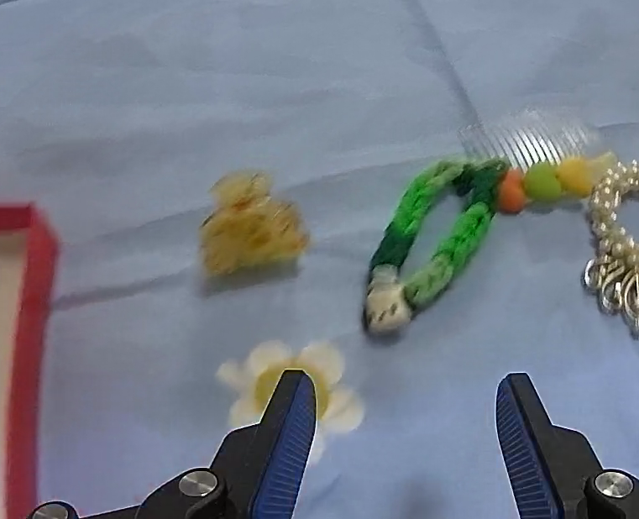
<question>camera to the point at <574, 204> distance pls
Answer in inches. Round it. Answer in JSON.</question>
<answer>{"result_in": 9}</answer>
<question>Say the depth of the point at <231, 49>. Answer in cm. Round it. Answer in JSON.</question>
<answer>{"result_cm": 26}</answer>
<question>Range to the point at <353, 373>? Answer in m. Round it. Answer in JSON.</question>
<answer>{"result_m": 0.18}</answer>
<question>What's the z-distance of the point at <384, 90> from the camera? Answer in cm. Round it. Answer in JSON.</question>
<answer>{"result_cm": 25}</answer>
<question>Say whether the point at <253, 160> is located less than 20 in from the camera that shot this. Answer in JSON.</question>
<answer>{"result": true}</answer>
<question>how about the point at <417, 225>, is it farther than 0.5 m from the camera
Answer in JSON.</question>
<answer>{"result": false}</answer>
